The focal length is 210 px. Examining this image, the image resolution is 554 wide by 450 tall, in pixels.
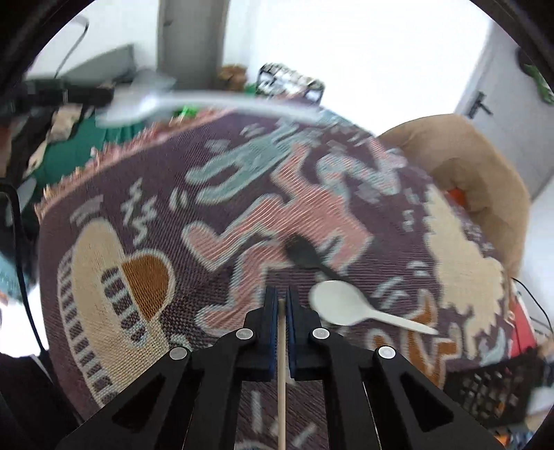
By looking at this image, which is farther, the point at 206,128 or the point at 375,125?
the point at 375,125

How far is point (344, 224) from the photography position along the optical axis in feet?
0.77

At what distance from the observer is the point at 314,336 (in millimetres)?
76

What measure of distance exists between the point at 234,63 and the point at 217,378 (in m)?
3.01

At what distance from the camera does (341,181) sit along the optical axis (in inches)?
10.94

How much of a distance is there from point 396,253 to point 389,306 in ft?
0.23

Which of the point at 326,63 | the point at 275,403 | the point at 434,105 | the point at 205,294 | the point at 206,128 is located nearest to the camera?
the point at 275,403

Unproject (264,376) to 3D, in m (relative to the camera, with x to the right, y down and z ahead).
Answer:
(-0.006, 0.051, 0.067)

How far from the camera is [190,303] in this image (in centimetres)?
15.8

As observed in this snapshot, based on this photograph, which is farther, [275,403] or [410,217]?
[410,217]

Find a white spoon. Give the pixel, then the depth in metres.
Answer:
(341, 308), 0.171 metres

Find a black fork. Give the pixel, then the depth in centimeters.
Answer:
(304,255), 20.2 centimeters

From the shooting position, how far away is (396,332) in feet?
0.56

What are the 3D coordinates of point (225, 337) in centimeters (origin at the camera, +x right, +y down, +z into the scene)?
(-2.2, 3.9, 7.6)

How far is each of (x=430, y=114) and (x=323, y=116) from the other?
129.9cm

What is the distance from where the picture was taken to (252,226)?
0.21 meters

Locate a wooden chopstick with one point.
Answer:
(282, 373)

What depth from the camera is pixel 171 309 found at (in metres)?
0.15

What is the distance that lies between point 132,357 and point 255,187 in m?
0.22

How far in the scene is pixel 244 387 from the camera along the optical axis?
12.9 centimetres
